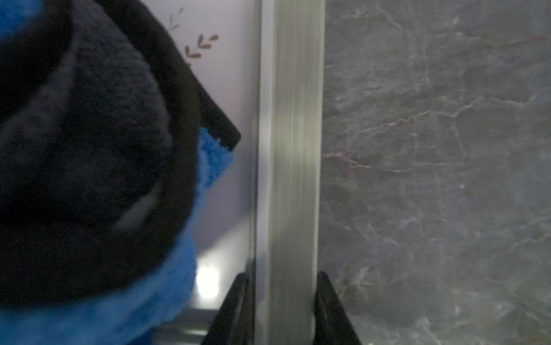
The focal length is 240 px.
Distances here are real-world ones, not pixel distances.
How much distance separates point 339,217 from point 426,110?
0.182ft

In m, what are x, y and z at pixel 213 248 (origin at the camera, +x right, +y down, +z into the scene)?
(-0.027, 0.030, 0.105)

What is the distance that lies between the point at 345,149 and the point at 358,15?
0.171 feet

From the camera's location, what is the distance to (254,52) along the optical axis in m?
0.094

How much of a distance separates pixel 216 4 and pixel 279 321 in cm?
11.7

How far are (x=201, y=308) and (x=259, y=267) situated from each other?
1.67 inches

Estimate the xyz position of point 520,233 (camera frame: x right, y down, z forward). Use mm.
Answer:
(102, 23, 101)

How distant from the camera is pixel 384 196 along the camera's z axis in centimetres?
10.3

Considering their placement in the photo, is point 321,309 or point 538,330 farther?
point 538,330

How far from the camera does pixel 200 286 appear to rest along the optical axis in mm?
107

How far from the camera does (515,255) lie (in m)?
0.102

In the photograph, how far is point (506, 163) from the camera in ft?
0.324

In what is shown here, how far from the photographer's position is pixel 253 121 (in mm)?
97

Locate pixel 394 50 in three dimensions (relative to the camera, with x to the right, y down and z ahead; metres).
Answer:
(0.050, -0.047, 0.096)

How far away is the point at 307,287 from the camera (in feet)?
0.285

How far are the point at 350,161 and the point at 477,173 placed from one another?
52mm

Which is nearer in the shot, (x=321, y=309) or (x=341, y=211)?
(x=321, y=309)

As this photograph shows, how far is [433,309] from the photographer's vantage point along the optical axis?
0.106 m

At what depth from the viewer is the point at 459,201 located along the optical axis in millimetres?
101
